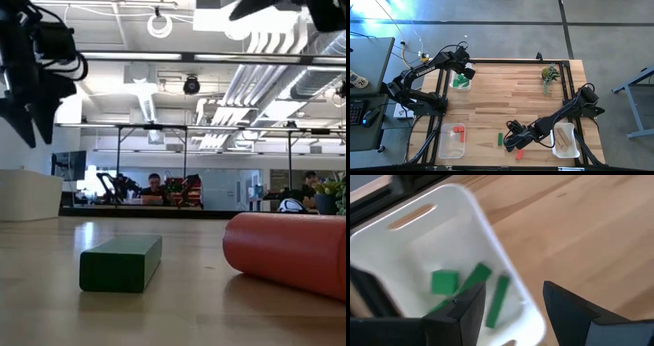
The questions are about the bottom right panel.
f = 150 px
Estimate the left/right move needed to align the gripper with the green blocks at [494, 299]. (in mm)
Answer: 23 millimetres to the left
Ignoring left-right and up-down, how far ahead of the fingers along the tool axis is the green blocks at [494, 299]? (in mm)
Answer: 103 millimetres
